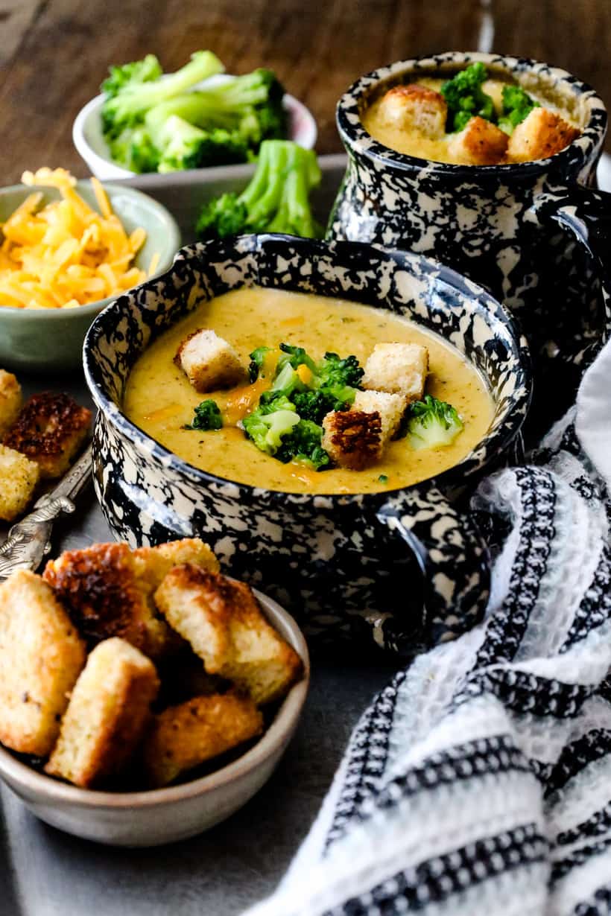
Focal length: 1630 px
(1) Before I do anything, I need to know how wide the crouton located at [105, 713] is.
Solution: 1.8 centimeters
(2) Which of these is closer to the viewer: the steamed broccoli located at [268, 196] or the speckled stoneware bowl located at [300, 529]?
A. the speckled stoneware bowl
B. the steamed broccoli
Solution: A. the speckled stoneware bowl
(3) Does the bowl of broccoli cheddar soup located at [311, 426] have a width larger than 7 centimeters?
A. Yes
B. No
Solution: A. Yes
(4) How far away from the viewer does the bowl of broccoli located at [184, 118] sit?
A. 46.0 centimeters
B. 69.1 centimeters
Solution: B. 69.1 centimeters
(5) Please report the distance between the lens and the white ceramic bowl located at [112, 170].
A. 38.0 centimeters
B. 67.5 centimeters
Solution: B. 67.5 centimeters
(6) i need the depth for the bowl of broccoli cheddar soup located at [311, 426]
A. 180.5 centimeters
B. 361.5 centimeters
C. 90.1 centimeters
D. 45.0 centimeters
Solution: D. 45.0 centimeters
